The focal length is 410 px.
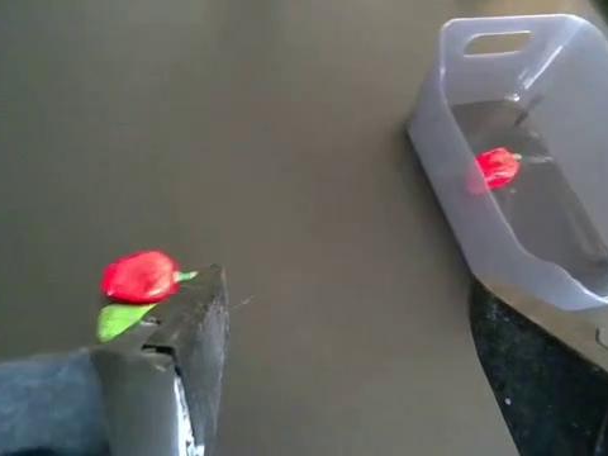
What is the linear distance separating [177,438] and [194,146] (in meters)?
0.248

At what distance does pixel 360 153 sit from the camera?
1.010ft

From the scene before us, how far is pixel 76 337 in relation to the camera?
0.750ft

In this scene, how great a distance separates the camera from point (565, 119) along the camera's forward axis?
0.318m

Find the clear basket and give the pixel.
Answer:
[585, 190]

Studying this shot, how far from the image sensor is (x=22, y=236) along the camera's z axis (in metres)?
0.247

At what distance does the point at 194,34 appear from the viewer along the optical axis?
1.089 feet

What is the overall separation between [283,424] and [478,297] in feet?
0.550

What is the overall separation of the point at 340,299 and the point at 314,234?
4.6 cm

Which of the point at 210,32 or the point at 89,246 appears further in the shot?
the point at 210,32

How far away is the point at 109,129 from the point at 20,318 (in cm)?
12.9

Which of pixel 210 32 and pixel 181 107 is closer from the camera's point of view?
pixel 181 107

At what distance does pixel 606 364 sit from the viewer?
58 mm

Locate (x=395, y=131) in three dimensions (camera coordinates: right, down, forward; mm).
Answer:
(73, -77, 322)

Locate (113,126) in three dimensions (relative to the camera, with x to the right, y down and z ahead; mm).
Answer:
(-128, -69, 287)

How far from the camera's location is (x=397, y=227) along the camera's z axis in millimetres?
286

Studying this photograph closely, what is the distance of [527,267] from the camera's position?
0.721ft

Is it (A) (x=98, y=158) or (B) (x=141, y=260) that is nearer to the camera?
(B) (x=141, y=260)
